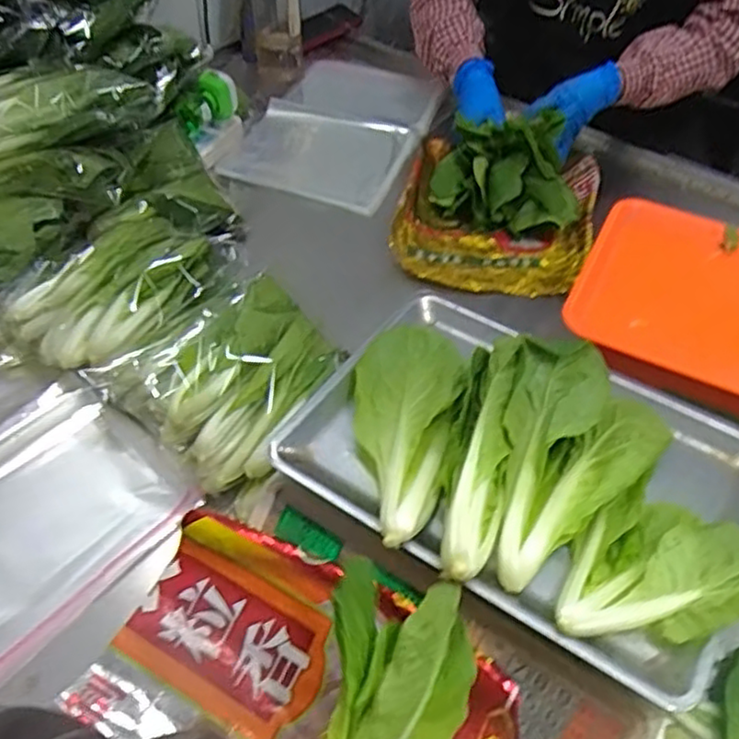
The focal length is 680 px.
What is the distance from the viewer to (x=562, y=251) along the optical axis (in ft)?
2.822

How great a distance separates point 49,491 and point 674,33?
0.923 m

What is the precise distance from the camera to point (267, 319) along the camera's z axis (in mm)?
652

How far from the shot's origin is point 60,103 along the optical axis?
0.718 m

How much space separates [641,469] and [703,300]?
0.242m

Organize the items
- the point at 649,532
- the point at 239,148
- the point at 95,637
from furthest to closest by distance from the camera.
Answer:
the point at 239,148 → the point at 95,637 → the point at 649,532

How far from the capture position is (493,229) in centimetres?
88.2

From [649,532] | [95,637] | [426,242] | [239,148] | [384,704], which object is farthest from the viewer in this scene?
[239,148]

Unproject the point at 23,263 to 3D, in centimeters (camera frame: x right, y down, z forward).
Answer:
(-35.2, -10.8, 69.5)

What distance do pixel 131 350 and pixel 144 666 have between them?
279 mm

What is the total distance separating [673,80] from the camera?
88.9 cm

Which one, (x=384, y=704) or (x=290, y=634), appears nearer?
(x=384, y=704)

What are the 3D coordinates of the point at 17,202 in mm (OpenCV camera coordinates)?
(-384, -182, 746)

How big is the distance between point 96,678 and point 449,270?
56.5cm

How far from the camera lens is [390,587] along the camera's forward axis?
516 millimetres

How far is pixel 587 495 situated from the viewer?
49.4cm

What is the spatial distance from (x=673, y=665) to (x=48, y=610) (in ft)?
1.560

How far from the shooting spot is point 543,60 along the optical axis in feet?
3.175

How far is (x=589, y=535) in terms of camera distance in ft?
1.618

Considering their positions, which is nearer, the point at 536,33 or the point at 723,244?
the point at 723,244

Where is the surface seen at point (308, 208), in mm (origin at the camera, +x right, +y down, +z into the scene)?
(-85, -224, 948)

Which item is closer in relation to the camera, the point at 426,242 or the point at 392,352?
the point at 392,352

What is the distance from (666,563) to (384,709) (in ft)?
0.723
